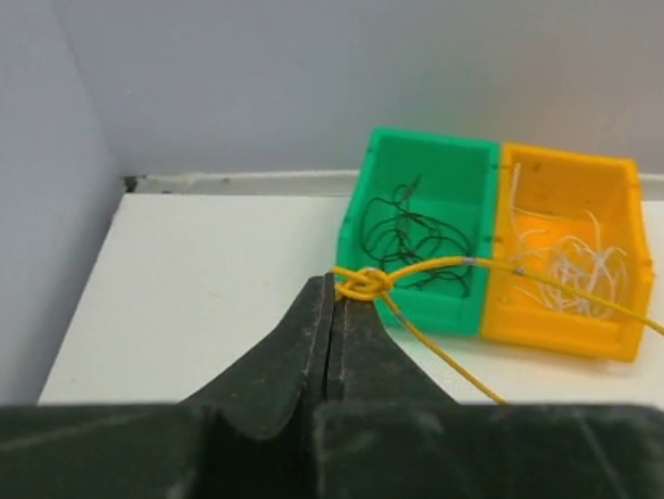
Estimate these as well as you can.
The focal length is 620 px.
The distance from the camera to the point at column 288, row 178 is 26.5 inches.
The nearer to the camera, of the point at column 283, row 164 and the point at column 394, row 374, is the point at column 394, row 374.
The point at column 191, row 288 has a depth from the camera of 22.2 inches.
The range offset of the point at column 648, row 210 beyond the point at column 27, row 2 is 3.6 inches.
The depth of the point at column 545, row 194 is 22.8 inches.
